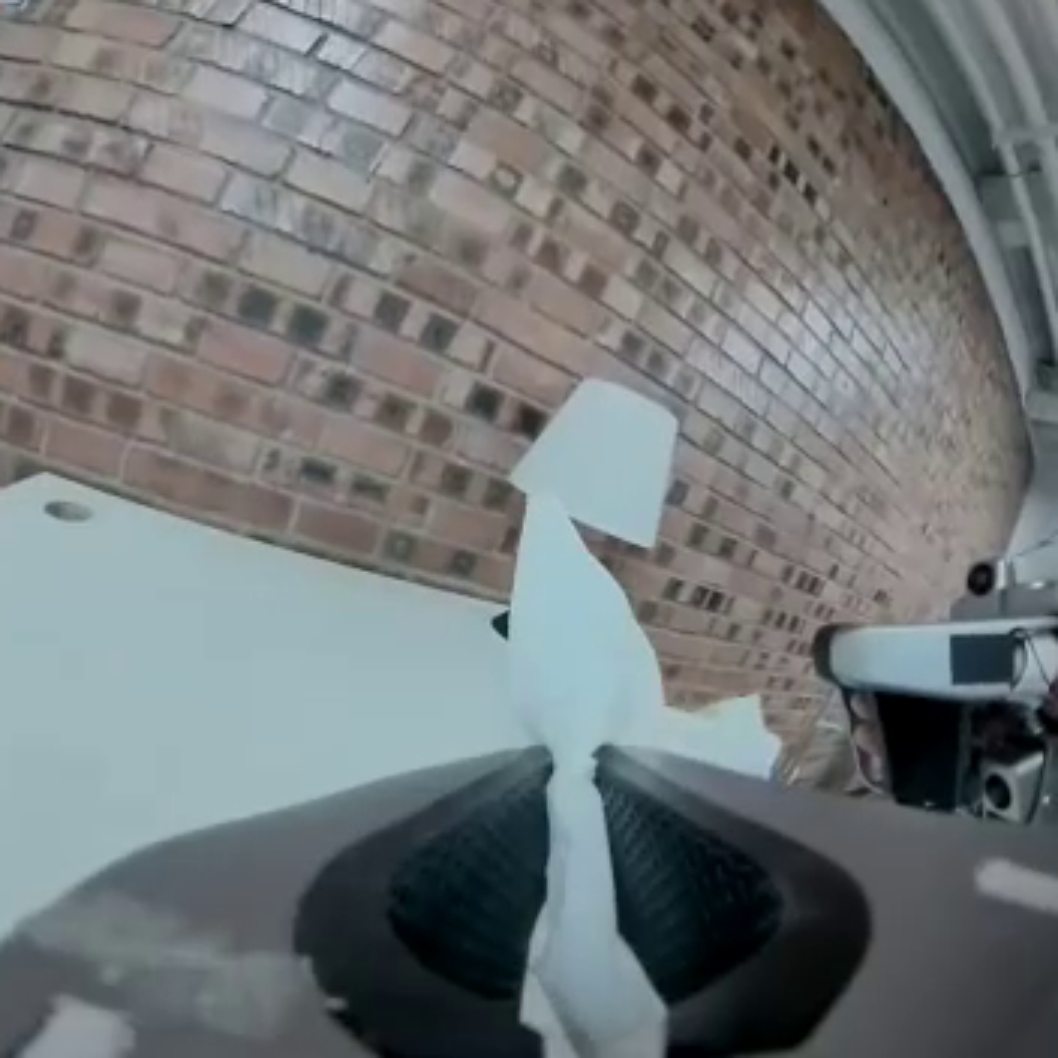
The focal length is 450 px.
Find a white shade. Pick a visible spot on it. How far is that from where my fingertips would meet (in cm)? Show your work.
Where the fingertips would meet: at (584, 729), depth ≈ 11.0 cm
White shade: at (605, 455), depth ≈ 53.2 cm
Ahead = object depth - fingertip depth = 53.2 - 11.0 = 42.2 cm
Right of the fingertips ≈ 5.4 cm
Down from the fingertips ≈ -13.1 cm
Total distance = sqrt(ahead^2 + right^2 + down^2) = sqrt(42.2^2 + 5.4^2 + (-13.1)^2) = 44.5 cm
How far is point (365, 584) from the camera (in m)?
0.584
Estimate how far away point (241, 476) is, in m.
0.534
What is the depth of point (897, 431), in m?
1.143
